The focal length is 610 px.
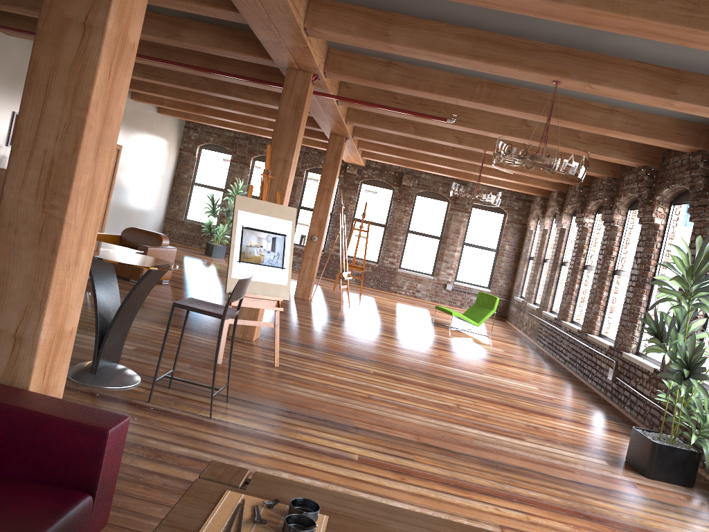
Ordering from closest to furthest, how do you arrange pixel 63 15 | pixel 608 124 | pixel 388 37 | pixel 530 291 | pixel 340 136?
1. pixel 63 15
2. pixel 388 37
3. pixel 608 124
4. pixel 340 136
5. pixel 530 291

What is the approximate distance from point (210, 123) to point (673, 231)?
10.3m

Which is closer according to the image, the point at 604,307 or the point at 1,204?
the point at 1,204

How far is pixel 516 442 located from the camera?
17.3 feet

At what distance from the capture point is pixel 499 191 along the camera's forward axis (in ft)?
31.0

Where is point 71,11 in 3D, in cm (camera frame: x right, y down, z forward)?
(-114, -91, 247)

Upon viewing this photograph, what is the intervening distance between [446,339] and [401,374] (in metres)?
3.50

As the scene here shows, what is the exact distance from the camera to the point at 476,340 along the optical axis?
11.0 meters

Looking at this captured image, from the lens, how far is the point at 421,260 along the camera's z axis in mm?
16113

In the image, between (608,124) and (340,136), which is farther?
(340,136)

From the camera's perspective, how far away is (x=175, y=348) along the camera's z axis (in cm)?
589

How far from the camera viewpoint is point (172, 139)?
15.7 metres

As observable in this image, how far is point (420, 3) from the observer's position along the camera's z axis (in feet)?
16.3

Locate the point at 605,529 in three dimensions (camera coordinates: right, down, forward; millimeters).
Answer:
(1573, 1829, 3845)

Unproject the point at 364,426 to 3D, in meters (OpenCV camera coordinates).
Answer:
(0.08, 1.48, 4.81)

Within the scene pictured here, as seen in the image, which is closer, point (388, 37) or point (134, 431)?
point (134, 431)

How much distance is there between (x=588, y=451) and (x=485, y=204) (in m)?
5.13

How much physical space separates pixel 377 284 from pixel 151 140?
6609 millimetres

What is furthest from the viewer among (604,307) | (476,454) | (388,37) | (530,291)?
(530,291)

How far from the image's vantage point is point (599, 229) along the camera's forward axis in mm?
10572

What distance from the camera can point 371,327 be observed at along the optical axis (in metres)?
9.74

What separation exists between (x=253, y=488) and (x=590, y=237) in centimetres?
982

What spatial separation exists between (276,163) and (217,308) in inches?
108
